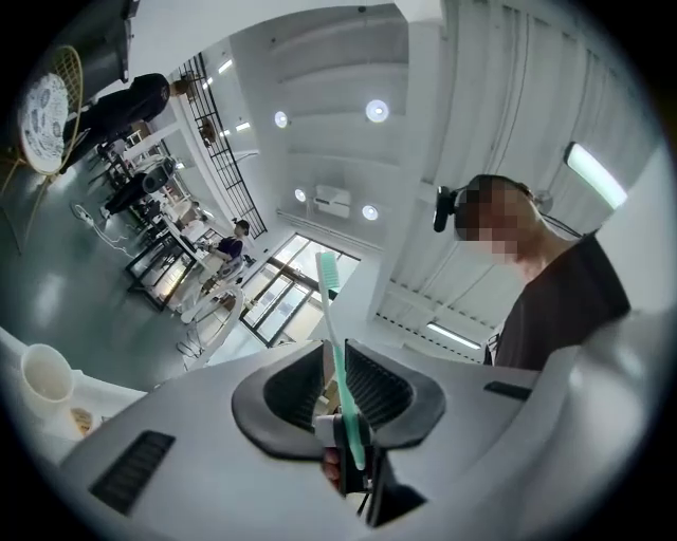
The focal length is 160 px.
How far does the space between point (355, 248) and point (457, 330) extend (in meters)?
4.416

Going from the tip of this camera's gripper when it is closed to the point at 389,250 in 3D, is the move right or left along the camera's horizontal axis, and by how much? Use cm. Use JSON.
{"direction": "right", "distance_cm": 71.9}

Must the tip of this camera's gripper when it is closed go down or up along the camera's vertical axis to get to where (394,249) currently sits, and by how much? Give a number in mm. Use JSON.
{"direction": "up", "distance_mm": 274}

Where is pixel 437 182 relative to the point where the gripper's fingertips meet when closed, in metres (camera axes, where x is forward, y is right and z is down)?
(1.242, 1.008, -0.904)

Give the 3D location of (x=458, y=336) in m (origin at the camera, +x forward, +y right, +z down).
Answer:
(2.788, 2.616, 1.518)

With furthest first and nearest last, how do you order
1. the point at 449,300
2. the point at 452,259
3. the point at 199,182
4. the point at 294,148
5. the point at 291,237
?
the point at 291,237, the point at 294,148, the point at 199,182, the point at 449,300, the point at 452,259

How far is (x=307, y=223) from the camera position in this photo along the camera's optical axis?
21.557ft

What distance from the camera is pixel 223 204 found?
474.6 cm

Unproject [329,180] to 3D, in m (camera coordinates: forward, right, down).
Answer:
(5.504, -0.270, -3.199)

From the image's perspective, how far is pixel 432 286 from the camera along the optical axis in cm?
247.4

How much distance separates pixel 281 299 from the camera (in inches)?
217.89

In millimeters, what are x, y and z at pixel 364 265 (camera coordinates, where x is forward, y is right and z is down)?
(5711, 997, -17)

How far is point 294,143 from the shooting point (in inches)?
197.28

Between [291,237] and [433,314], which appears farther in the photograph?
[291,237]

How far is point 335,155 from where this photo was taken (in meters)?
4.714

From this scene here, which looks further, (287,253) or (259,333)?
(287,253)

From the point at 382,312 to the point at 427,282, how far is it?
2029 millimetres

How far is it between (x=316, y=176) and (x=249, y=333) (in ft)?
20.110

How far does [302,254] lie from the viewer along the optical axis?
6.542m

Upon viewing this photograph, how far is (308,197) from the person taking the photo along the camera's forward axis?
19.976 feet

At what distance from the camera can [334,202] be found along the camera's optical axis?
209.93 inches

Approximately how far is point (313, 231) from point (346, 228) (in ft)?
4.815

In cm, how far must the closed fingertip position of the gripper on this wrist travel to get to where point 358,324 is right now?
476.9

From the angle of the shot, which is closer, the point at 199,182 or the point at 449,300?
the point at 449,300

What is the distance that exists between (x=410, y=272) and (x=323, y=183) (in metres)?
4.903

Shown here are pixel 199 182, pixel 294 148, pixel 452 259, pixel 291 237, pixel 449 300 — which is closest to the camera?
pixel 452 259

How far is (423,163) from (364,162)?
399.2 cm
